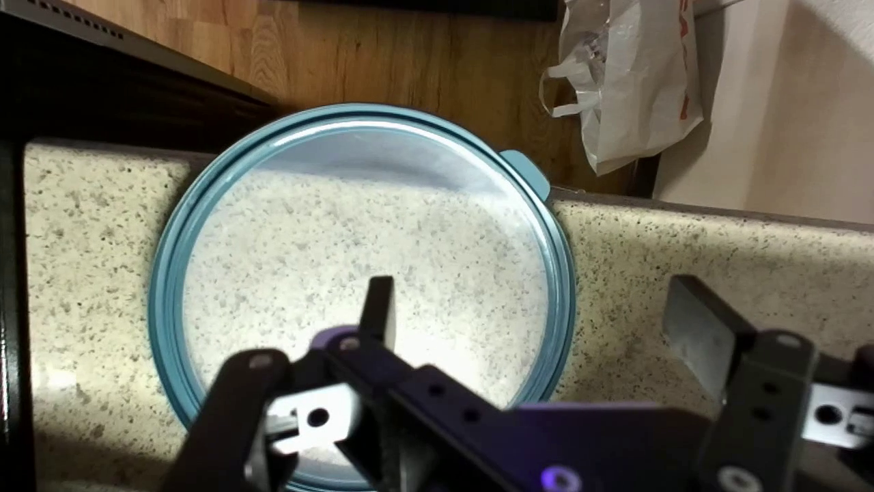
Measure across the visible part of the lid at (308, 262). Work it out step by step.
True size ≈ 28.8 cm
Opposite edges: (153, 272), (567, 246)
Size in pixels = sqrt((567 - 153)^2 + (272 - 246)^2) = 415 px
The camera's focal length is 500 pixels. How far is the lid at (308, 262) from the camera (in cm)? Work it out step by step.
Distance = focal length * true size / size in pixels = 500 * 28.8 / 415 = 34.7 cm
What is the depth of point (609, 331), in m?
0.395
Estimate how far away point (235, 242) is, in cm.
35.0
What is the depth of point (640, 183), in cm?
120.5
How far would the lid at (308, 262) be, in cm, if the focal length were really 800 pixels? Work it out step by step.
Distance = focal length * true size / size in pixels = 800 * 28.8 / 415 = 55.5 cm
